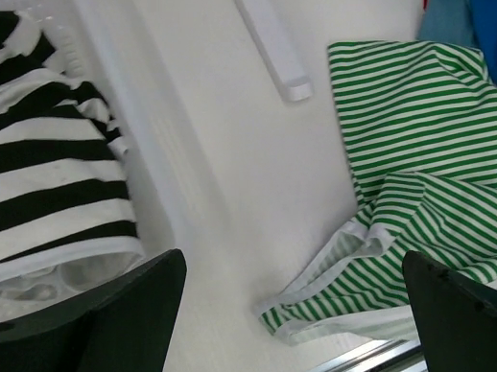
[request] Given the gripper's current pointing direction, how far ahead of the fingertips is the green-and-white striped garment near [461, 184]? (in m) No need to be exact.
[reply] 0.19
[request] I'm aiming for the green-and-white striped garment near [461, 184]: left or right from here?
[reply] right
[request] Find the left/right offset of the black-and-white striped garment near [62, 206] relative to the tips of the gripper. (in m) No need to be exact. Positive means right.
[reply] -0.18
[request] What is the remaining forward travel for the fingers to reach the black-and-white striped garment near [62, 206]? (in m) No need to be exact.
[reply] 0.10
